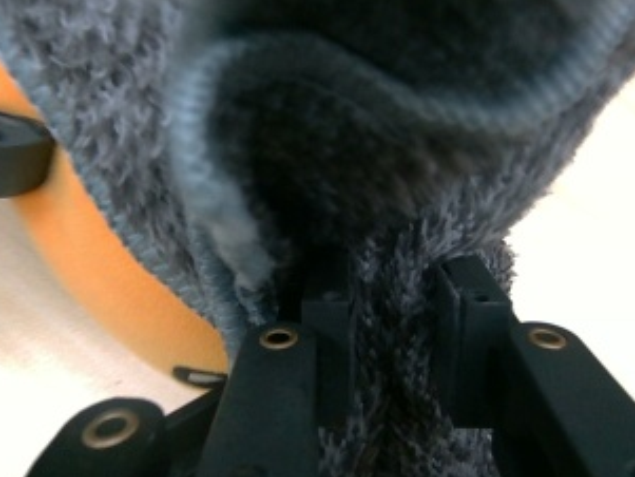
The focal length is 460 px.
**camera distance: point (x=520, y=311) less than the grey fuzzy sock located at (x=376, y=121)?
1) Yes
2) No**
2

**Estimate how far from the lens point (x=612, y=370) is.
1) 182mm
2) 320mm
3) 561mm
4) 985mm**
1

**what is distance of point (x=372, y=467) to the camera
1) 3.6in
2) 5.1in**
1

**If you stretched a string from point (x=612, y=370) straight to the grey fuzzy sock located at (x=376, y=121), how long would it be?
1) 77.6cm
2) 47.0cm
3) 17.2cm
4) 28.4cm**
3

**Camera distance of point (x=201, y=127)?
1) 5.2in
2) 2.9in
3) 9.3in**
2

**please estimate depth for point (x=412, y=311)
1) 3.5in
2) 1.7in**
1

